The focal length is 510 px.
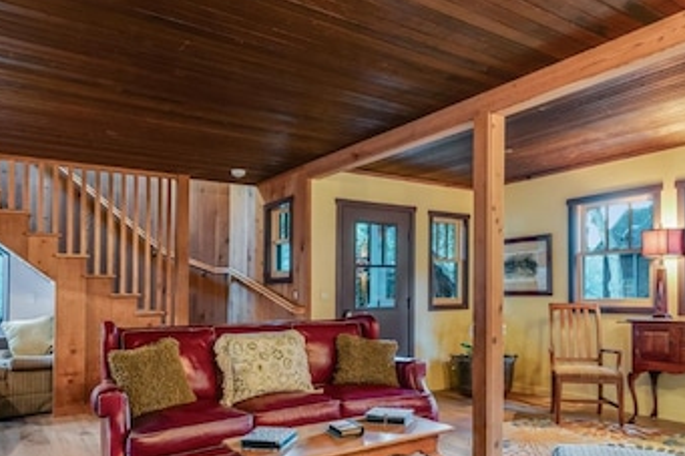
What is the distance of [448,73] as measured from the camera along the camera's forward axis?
11.1ft

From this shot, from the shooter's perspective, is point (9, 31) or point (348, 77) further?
point (348, 77)

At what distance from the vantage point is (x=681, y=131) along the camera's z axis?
4.54 m

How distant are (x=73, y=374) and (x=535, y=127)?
483 cm

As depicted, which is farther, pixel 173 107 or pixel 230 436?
pixel 173 107

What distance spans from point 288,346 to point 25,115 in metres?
2.69

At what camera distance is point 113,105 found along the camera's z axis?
152 inches

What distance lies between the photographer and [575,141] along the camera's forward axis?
4817mm

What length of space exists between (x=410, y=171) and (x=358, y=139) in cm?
126

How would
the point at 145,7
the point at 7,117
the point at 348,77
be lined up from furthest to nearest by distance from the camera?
1. the point at 7,117
2. the point at 348,77
3. the point at 145,7

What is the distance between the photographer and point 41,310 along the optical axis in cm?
588

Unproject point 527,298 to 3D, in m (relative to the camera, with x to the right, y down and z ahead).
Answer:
(2.18, 0.87, 5.98)

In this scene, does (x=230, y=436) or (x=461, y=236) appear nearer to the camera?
(x=230, y=436)

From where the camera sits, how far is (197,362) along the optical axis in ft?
11.1

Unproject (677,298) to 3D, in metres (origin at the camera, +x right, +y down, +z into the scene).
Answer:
(3.14, 0.69, 4.75)

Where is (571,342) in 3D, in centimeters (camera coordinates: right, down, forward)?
(224, 115, 490)

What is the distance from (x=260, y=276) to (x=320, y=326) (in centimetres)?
242

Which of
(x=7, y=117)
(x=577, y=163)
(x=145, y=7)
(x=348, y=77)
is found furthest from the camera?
(x=577, y=163)

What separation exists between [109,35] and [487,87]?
2.31 metres

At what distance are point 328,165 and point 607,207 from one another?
9.81ft

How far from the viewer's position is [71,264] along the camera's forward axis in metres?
4.98

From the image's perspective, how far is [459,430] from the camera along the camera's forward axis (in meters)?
4.15

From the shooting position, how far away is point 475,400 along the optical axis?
131 inches
